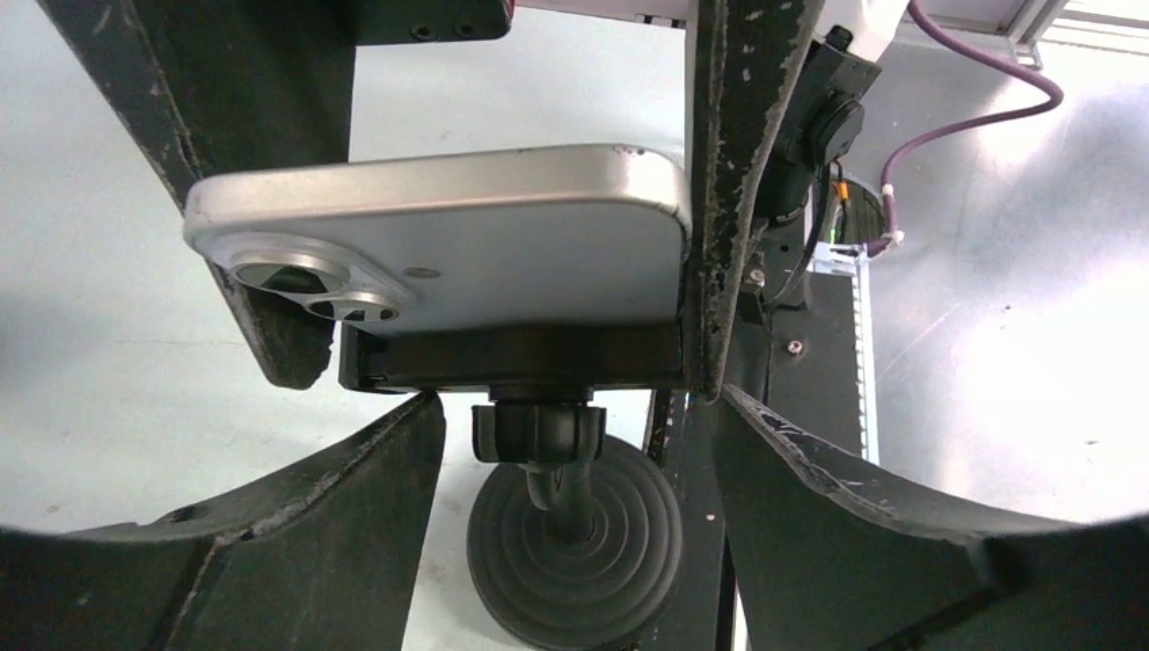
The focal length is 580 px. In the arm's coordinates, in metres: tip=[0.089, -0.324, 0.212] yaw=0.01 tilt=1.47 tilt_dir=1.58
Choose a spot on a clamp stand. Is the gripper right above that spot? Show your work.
Clamp stand: pixel (609, 583)
Where the gripper would land: (569, 396)
Gap right in the picture ≈ 0.021 m
Gap up in the picture ≈ -0.013 m
Picture right, in the arm's axes = (cos(yaw), sin(yaw)) = (cos(0.01), sin(0.01)) = (1.000, 0.010)
Picture up, in the arm's axes = (-sin(yaw), cos(yaw)) = (-0.010, 1.000)
Move = gap right × picture right + gap up × picture up = 0.021 × (1.000, 0.010) + (-0.013) × (-0.010, 1.000) = (0.021, -0.013) m
Goal = tip + move = (0.089, -0.324) + (0.021, -0.013) = (0.110, -0.337) m
Length of the move = √(0.021² + (-0.013)²) = 0.025 m
Lined up (within 0.02 m)? 0.025 ≥ 0.02, so no
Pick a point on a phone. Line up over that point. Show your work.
Phone: pixel (525, 236)
Where the gripper would land: (569, 396)
Gap right in the picture ≈ -0.006 m
Gap up in the picture ≈ -0.017 m, after correcting for the viewing angle (in raw pixels, the point is above the landing spot)
Picture right, in the arm's axes = (cos(yaw), sin(yaw)) = (cos(0.01), sin(0.01)) = (1.000, 0.010)
Picture up, in the arm's axes = (-sin(yaw), cos(yaw)) = (-0.010, 1.000)
Move = gap right × picture right + gap up × picture up = -0.006 × (1.000, 0.010) + (-0.017) × (-0.010, 1.000) = (-0.006, -0.017) m
Goal = tip + move = (0.089, -0.324) + (-0.006, -0.017) = (0.083, -0.341) m
Length of the move = √((-0.006)² + (-0.017)²) = 0.018 m
Lined up before moving (within 0.02 m)? 0.018 < 0.02, so yes
